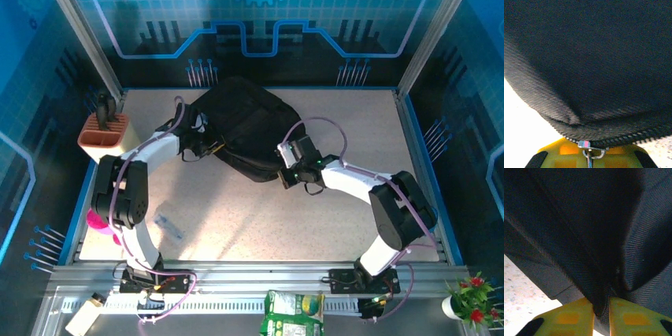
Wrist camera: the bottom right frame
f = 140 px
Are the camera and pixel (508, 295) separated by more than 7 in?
no
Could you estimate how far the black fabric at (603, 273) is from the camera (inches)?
3.6 in
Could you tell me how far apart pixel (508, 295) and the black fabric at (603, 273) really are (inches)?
4.0 in
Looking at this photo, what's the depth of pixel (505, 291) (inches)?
5.5 in
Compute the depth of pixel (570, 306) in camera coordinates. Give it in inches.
3.0 in
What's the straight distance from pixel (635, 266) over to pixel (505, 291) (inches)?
4.7 in
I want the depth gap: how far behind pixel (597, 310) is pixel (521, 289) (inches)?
2.6 in
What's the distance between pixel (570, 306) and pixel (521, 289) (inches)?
3.6 in
